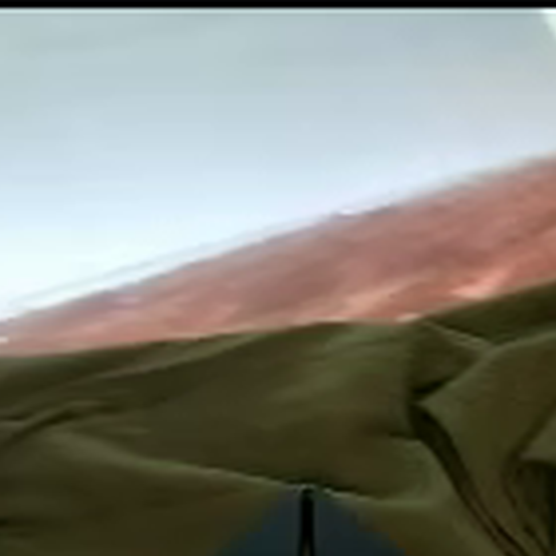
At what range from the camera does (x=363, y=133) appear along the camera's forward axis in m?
0.647

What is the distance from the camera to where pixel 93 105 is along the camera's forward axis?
0.651 metres

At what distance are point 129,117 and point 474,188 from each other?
233 mm

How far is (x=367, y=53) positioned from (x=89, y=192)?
0.219m

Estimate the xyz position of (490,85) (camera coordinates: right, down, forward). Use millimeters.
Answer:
(147, -133, 671)

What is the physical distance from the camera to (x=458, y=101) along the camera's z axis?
0.664 meters

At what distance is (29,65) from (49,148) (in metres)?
0.070

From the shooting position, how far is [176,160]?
0.632 meters

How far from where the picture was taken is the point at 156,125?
25.42 inches

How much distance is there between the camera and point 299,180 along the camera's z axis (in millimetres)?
627

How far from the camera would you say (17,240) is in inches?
23.41

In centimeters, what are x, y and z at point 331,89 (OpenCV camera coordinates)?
(3.7, -12.9, 66.5)

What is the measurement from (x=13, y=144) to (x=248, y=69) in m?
0.166

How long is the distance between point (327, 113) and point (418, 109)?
0.063 metres

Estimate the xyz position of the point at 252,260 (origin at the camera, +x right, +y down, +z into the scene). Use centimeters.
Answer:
(-1.6, -1.1, 59.3)

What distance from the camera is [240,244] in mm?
600

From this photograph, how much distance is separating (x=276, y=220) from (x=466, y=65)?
0.616 ft

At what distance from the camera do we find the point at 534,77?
2.221 feet
